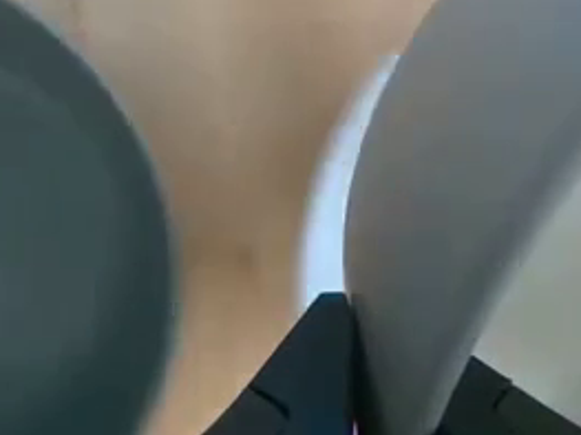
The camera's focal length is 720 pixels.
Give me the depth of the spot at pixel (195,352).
23.6 centimetres
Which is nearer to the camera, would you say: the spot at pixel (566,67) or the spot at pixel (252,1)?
the spot at pixel (566,67)
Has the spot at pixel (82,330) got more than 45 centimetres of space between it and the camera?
no
